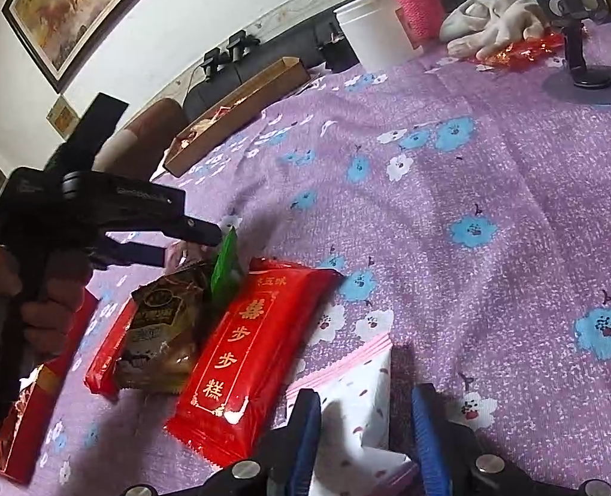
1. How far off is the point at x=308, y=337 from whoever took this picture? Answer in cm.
I'd say 17.1 cm.
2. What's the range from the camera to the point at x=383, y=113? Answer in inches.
12.2 in from the camera.
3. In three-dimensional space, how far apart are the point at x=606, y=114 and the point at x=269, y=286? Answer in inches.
Roughly 8.1 in.
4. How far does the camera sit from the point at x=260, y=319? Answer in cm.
Estimated at 17.7 cm.
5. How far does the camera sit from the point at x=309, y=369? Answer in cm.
15.7 cm from the camera.
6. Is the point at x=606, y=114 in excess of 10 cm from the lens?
yes
